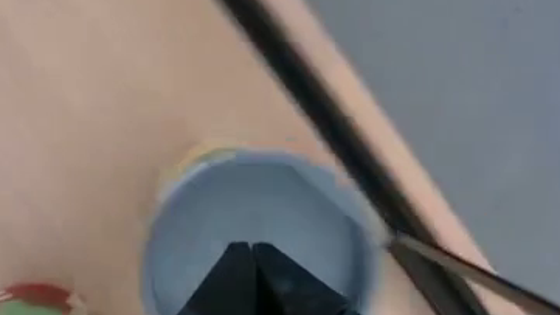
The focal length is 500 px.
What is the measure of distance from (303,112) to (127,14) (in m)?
0.082

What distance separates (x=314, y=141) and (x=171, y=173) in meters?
0.062

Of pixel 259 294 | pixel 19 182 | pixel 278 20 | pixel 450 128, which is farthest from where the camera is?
pixel 450 128

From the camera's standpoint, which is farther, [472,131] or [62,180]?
[472,131]

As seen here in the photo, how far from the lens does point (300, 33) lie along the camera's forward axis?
23.6cm

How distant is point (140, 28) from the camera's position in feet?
0.649

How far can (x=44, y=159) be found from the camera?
0.631 feet

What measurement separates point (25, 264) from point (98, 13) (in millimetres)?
106

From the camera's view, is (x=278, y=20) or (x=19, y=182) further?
(x=278, y=20)

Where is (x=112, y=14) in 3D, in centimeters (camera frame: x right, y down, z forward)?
(-6.6, -5.6, 19.4)

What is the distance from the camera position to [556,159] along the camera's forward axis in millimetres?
1104

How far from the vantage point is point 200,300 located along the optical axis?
0.076m

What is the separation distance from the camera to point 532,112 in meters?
1.078

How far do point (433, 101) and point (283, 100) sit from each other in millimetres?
850

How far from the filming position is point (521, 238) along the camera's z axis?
109.7 cm

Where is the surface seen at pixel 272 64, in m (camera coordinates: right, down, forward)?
(-0.004, -0.039, 0.215)

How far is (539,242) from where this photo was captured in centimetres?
111.0

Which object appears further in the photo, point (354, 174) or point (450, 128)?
point (450, 128)

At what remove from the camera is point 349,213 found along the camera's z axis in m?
0.154

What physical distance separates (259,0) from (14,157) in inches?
4.81

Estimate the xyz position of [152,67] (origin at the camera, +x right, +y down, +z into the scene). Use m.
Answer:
(-0.051, -0.036, 0.200)

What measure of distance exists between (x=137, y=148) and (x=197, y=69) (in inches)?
1.60

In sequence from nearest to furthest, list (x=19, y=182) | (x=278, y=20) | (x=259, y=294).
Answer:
1. (x=259, y=294)
2. (x=19, y=182)
3. (x=278, y=20)
